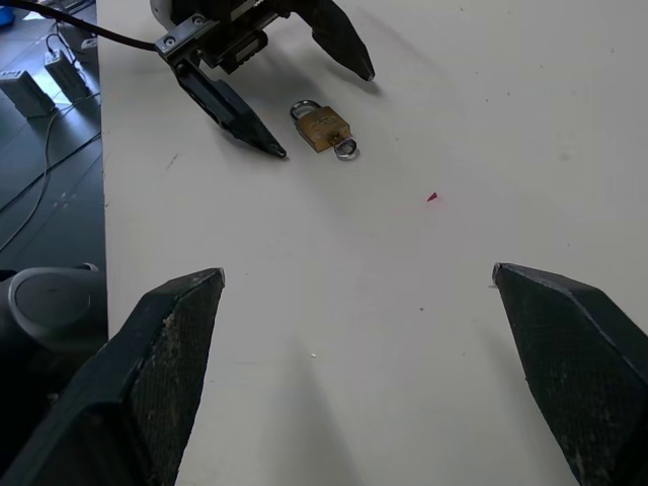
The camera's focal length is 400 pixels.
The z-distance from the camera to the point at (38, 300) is 31.9 centimeters.
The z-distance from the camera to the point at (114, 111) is 26.7 centimeters.
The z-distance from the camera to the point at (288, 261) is 18.9 centimeters.
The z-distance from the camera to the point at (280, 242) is 19.6 centimeters.
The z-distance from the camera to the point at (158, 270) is 19.4 centimeters.
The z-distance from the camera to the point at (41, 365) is 31.1 centimeters.
